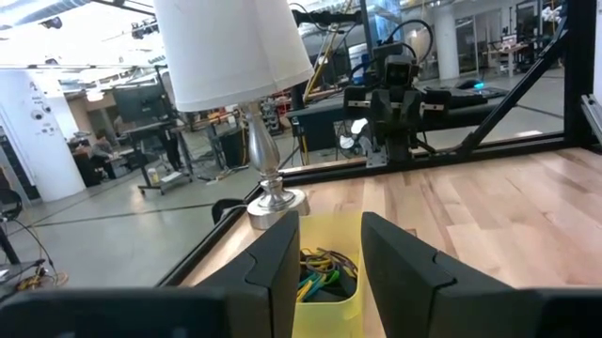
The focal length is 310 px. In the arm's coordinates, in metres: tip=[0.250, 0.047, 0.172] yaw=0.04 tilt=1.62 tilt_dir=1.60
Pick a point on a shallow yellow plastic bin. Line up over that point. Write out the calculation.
Shallow yellow plastic bin: pixel (343, 242)
Spot straight below the gripper: below the image
Offset right in the image ≈ 0.007 m
Offset up in the image ≈ 0.218 m
Image right, in the arm's axes = (cos(yaw), sin(yaw)) = (cos(0.04), sin(0.04)) = (0.999, 0.040)
Image up, in the arm's axes = (-sin(yaw), cos(yaw)) = (-0.040, 0.999)
Move = offset right × image right + offset up × image up = 0.007 × (0.999, 0.040) + 0.218 × (-0.040, 0.999) = (-0.002, 0.218) m
Target = tip + move = (0.250, 0.047) + (-0.002, 0.218) = (0.248, 0.265) m
Distance to move = √((-0.002)² + 0.218²) = 0.218 m
Already lined up (within 0.02 m)? 0.218 ≥ 0.02, so no
